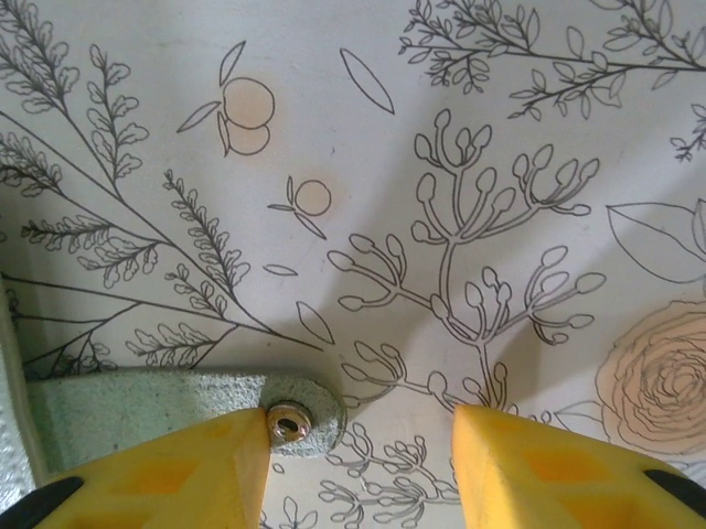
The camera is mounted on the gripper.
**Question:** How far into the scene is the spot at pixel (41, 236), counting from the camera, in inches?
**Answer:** 3 in.

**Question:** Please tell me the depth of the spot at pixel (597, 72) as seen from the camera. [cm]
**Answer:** 8 cm.

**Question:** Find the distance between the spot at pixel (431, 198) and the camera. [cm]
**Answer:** 8 cm.

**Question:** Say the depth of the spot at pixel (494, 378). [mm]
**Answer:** 93 mm.

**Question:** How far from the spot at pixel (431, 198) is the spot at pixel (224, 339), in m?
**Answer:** 0.05 m.

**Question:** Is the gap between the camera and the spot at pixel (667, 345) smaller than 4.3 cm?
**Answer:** No.

